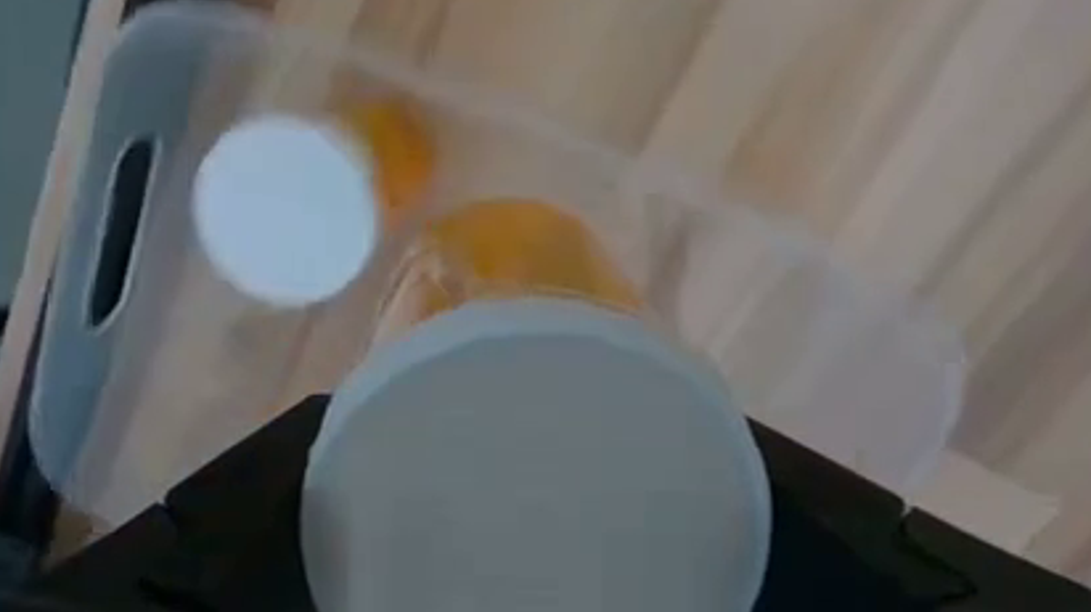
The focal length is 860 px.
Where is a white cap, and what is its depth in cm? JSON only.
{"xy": [541, 515], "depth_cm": 7.7}
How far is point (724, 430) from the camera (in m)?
0.074
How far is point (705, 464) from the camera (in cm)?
7.5
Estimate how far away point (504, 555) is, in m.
0.078
